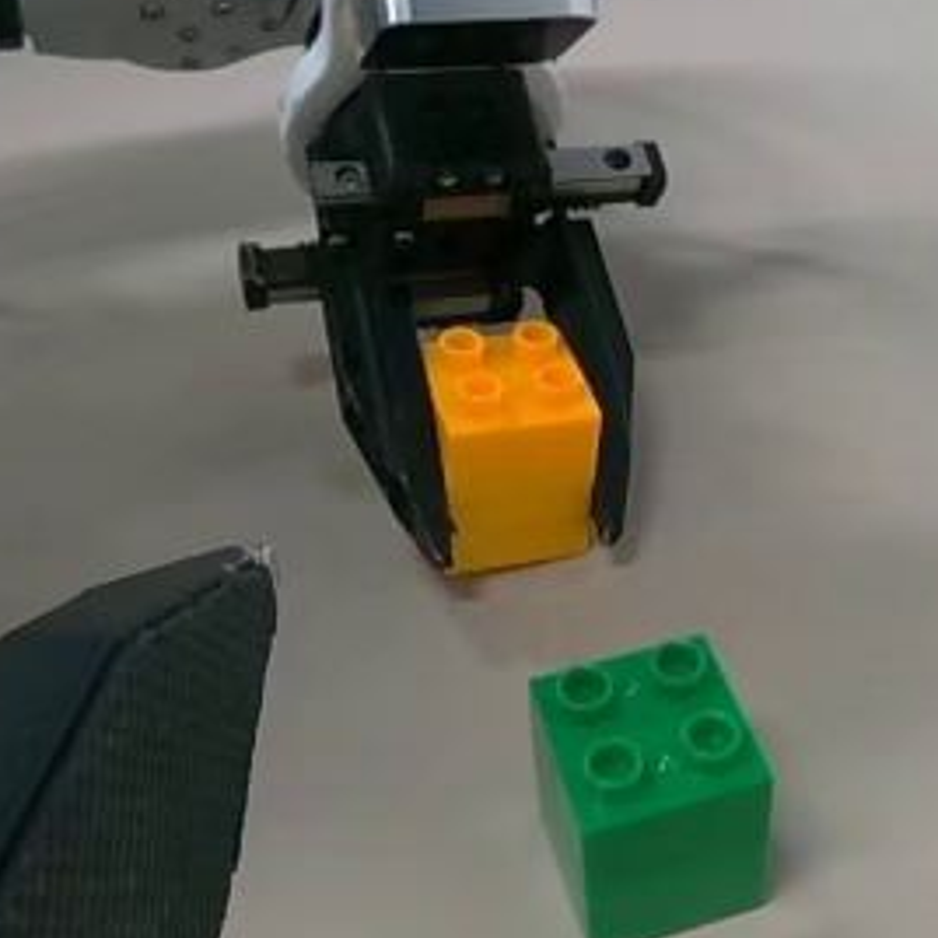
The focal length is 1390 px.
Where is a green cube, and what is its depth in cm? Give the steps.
Position in the image: (652, 764)
Endpoints: (615, 660), (697, 921)
Size in pixels = √((697 − 615)² + (921 − 660)²) = 274 px
True size ≈ 4.3 cm
Depth = focal length × true size / size in pixels = 1390 × 4.3 / 274 = 21.8 cm
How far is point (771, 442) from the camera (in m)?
0.310
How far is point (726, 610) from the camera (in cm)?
27.3
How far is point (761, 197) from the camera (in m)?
0.384
